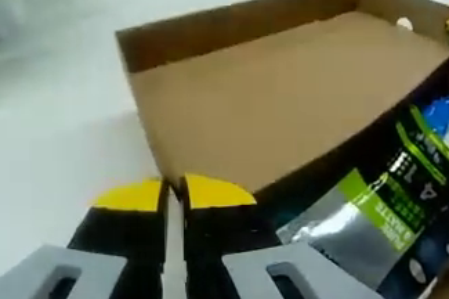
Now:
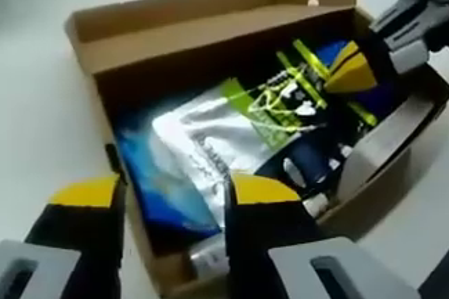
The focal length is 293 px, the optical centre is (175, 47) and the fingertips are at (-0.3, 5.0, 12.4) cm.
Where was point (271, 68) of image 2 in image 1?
[390, 148]
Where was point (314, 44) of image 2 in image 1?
[422, 102]
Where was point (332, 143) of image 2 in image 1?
out of view
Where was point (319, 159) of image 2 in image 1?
[438, 248]
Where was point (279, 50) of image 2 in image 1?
[397, 122]
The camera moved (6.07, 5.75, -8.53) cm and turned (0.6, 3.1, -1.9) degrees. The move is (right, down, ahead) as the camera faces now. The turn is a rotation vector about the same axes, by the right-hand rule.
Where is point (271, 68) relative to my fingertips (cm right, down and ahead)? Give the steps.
Match in image 1: (390, 148)
Lens distortion: too large to triangulate
Estimated depth ≈ 25.4 cm
Right of the camera ≈ 8.7 cm
Down from the camera ≈ 1.9 cm
From the fingertips = (right, down, depth) - fingertips = (8.7, 1.9, 25.4) - (-0.3, 5.0, 12.4) = (9.0, -3.1, 13.0) cm
Between the fingers? no
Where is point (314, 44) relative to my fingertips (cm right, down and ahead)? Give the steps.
Match in image 1: (422, 102)
Lens distortion: too large to triangulate
Estimated depth ≈ 28.1 cm
Right of the camera ≈ 14.5 cm
Down from the camera ≈ -0.3 cm
From the fingertips = (right, down, depth) - fingertips = (14.5, -0.3, 28.1) - (-0.3, 5.0, 12.4) = (14.8, -5.3, 15.7) cm
Between the fingers? no
